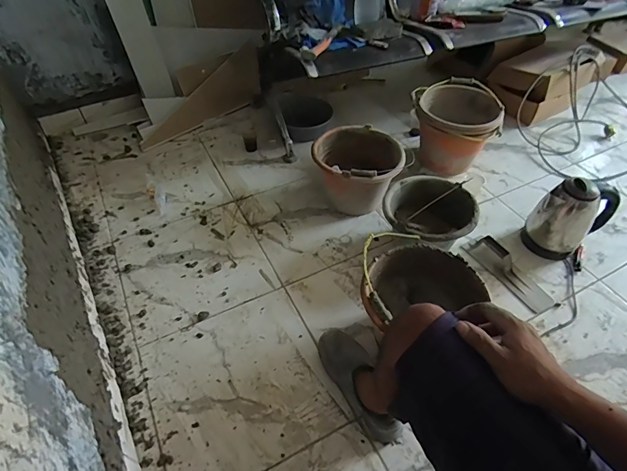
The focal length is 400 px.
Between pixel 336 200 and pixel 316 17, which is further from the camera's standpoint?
pixel 316 17

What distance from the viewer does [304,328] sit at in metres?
1.032

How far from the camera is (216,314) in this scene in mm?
1066

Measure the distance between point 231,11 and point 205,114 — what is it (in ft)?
1.530

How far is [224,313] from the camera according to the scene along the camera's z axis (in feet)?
3.496

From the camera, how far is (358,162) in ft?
4.460

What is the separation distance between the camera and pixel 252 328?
1.033 metres

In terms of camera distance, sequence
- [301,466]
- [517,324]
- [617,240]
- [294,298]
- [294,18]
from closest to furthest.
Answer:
[517,324]
[301,466]
[294,298]
[617,240]
[294,18]

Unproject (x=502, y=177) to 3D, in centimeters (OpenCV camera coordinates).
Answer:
(70.0, -21.2, 145.0)

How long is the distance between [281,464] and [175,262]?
64.4 cm

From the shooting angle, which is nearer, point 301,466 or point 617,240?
point 301,466

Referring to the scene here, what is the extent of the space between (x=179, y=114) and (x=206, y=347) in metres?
1.107

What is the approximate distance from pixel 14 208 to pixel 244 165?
820mm

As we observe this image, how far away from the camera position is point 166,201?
1368 millimetres

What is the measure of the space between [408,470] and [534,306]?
0.565m

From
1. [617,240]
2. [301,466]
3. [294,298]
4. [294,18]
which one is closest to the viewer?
[301,466]

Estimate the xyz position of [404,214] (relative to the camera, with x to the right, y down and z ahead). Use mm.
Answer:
(275, -61, 1185)

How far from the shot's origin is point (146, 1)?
1575 mm

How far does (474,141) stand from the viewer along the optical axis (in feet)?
4.300

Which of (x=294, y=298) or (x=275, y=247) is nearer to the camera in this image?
(x=294, y=298)

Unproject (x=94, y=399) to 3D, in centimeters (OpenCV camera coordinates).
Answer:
(-41.4, 31.0, 75.5)

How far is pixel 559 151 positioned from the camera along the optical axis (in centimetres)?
156.6

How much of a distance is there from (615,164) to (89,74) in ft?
6.986
